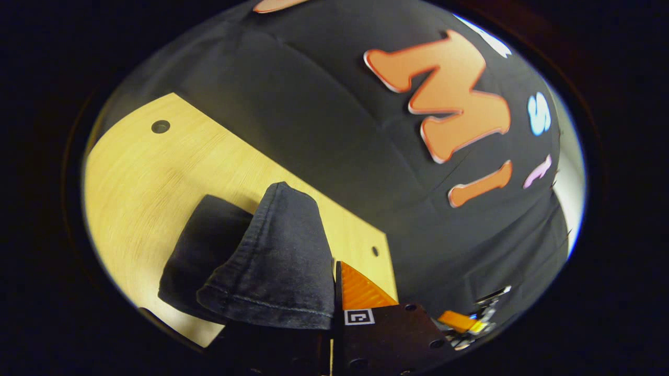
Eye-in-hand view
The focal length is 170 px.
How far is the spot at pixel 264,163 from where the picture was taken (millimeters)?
475 millimeters
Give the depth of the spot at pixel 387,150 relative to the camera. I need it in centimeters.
44.3 centimeters
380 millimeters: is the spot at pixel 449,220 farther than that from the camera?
yep
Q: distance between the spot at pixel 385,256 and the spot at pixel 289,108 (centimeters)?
78.5 centimeters
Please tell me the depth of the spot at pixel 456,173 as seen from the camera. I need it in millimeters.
442 millimeters
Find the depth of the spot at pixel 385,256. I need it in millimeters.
730 millimeters
